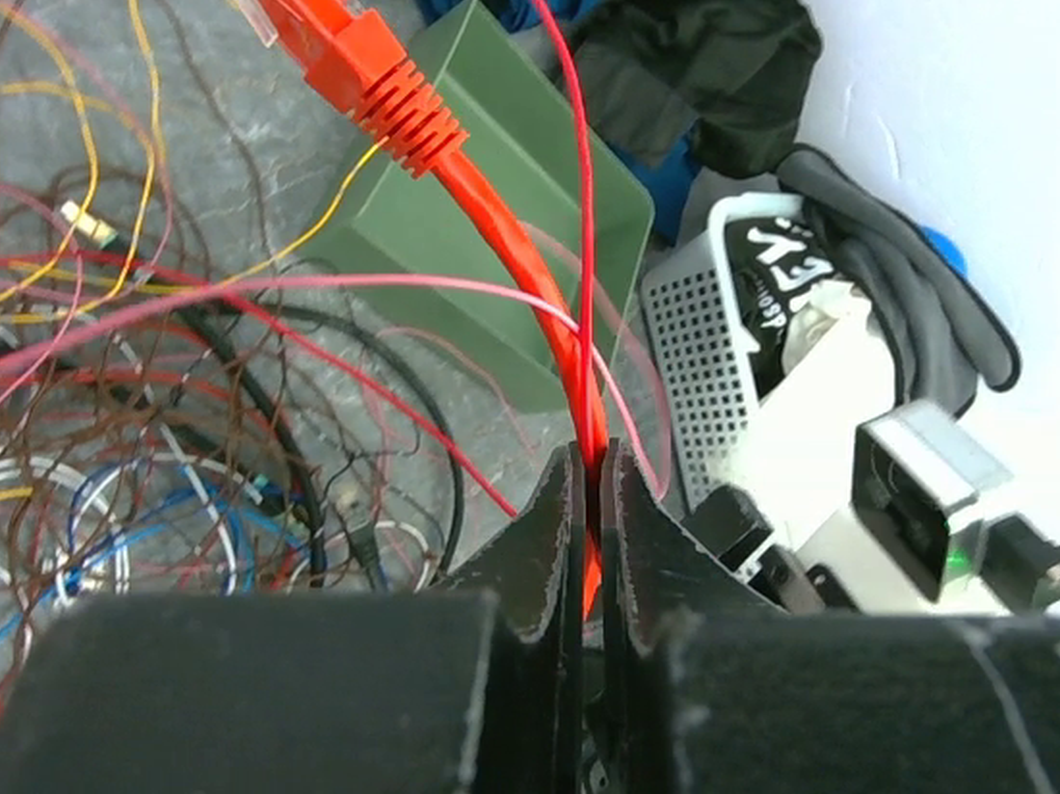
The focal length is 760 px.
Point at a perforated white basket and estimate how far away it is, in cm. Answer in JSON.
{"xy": [690, 307], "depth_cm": 57.9}
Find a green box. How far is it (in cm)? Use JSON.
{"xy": [397, 222], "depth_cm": 45.6}
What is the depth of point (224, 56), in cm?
39.1
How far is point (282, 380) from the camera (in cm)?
38.7
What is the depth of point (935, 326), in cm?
59.9
